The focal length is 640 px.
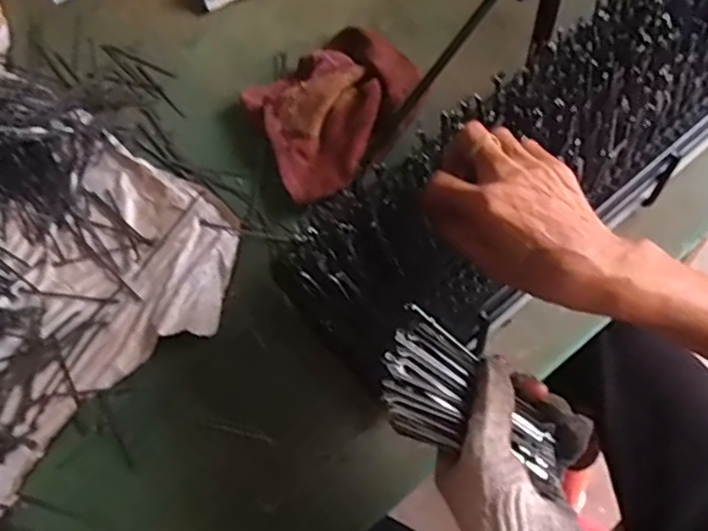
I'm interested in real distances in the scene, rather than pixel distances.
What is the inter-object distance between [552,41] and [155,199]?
0.41 metres

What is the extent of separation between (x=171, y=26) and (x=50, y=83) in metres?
0.15

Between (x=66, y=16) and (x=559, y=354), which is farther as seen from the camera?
(x=66, y=16)

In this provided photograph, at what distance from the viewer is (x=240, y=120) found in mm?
686

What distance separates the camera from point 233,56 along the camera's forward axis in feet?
2.43

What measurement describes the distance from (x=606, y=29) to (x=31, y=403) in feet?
1.92

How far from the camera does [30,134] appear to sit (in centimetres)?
65.3

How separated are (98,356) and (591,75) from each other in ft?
1.59

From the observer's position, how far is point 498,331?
54.5cm

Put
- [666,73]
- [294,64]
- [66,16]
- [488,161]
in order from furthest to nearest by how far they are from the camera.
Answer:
1. [66,16]
2. [294,64]
3. [666,73]
4. [488,161]

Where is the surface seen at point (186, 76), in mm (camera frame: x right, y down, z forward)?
(-193, -218, 735)

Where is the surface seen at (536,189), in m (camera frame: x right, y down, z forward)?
(0.111, -0.046, 0.381)

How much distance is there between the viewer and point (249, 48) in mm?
742

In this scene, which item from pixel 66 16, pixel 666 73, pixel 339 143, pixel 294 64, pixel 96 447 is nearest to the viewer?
pixel 666 73

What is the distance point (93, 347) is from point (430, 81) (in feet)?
1.40

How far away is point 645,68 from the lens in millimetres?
491

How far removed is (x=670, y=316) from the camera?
0.35 m

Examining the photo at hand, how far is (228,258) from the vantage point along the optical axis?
0.61 m

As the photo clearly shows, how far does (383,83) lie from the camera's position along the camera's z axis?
24.89 inches

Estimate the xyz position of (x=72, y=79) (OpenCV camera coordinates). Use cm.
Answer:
(-32.9, -21.7, 74.9)

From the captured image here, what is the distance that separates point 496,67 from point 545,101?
0.20 meters

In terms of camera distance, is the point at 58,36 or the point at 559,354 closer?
the point at 559,354

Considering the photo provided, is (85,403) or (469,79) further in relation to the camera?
(469,79)
